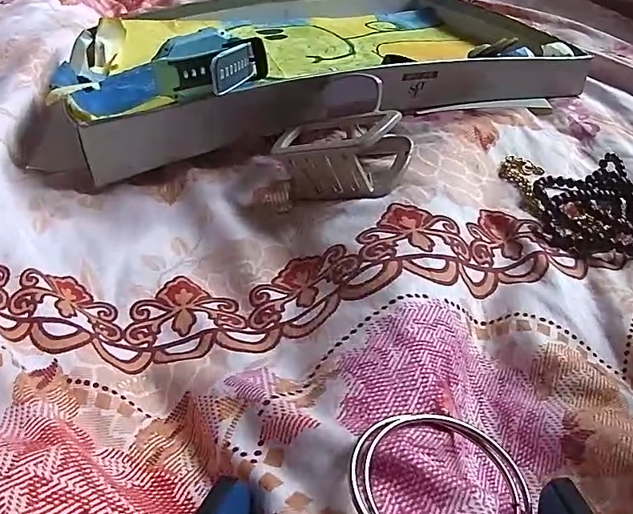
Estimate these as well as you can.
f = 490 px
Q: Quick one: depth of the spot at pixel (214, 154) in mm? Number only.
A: 266
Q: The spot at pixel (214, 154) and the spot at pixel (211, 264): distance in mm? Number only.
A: 84
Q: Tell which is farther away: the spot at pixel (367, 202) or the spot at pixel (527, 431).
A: spot at pixel (367, 202)
